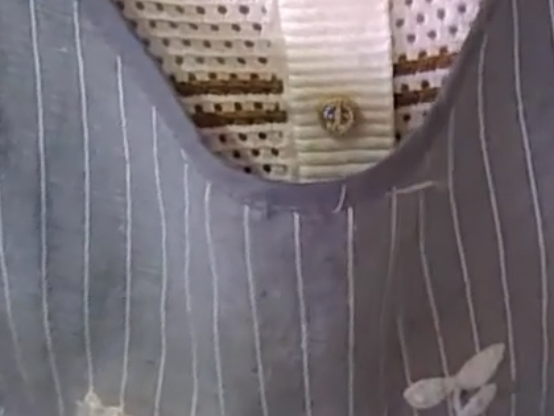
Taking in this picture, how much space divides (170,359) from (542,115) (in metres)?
0.120

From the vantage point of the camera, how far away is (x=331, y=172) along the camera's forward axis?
0.220 metres

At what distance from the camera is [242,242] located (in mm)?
182

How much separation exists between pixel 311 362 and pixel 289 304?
2.2 cm

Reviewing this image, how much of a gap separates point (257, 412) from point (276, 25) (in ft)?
0.335

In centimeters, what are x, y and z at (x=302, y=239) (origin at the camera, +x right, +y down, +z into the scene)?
(0.5, 0.6, 17.5)

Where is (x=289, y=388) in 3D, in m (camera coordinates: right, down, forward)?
(0.003, 0.046, 0.214)

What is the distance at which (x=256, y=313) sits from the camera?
0.638 ft

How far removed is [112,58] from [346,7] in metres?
0.059

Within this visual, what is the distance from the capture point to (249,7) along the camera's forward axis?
201 millimetres

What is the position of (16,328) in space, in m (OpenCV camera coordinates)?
(-0.075, 0.034, 0.238)

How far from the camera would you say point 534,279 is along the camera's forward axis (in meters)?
0.234

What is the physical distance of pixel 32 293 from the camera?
228 millimetres

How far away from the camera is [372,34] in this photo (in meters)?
0.201

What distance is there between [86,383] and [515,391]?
0.432 ft

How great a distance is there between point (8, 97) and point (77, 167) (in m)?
0.025

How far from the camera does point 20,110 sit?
0.203m

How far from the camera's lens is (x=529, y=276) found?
0.233m
